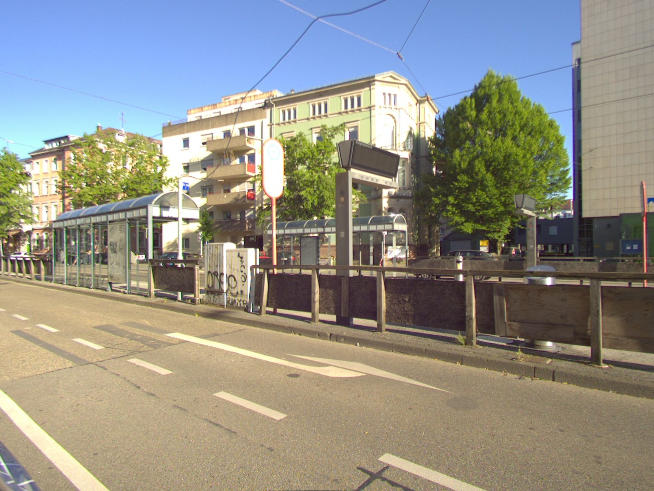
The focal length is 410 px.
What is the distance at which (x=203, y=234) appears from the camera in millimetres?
44305

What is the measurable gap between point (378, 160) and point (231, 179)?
36.4 meters

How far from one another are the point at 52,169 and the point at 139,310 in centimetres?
6033

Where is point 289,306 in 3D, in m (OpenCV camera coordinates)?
(-0.73, 1.14, 7.89)

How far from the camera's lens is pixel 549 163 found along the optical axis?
30.5m

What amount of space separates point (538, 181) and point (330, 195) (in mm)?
14541

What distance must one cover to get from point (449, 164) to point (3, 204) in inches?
2182

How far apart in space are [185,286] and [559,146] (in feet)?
104

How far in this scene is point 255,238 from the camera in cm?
4725

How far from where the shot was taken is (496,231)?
3479 cm

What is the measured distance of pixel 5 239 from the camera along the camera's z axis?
63.2 m

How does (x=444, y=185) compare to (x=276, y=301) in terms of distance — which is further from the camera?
(x=444, y=185)

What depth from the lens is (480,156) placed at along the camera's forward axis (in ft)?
99.3

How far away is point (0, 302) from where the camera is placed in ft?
38.9

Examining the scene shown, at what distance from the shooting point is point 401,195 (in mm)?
35019

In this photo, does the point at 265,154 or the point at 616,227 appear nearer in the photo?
the point at 265,154

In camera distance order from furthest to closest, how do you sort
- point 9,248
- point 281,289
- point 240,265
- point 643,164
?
point 9,248, point 643,164, point 240,265, point 281,289

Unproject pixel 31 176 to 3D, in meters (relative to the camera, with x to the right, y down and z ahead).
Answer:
(-43.91, -9.94, 59.40)

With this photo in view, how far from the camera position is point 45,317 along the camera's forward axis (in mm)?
9094

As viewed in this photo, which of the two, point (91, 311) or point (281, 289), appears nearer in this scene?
point (281, 289)

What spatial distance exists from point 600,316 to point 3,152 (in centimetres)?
7117

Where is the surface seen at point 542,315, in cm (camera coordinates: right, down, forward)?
(263, 83, 506)

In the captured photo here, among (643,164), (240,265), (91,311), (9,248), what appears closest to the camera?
(240,265)
